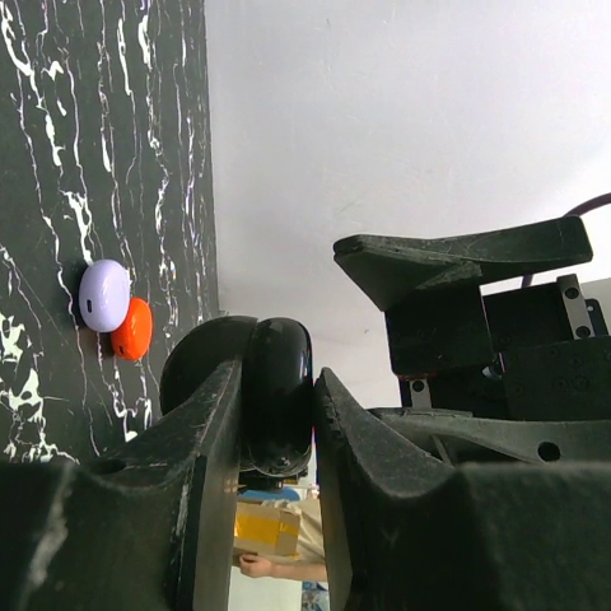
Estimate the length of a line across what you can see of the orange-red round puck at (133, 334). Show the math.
Physical span ≈ 4.8 cm
Edges: (121, 358), (150, 305)
Span in the image = sqrt((150 - 121)^2 + (358 - 305)^2) = 60 px
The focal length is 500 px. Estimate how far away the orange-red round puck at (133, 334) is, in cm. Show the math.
Distance from the camera = focal length * physical span / span in the image = 500 * 4.8 / 60 = 40.0 cm
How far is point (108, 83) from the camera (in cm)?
35.1
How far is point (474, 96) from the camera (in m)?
0.66
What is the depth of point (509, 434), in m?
0.19
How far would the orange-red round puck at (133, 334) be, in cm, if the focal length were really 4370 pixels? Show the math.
Distance from the camera = focal length * physical span / span in the image = 4370 * 4.8 / 60 = 349.6 cm
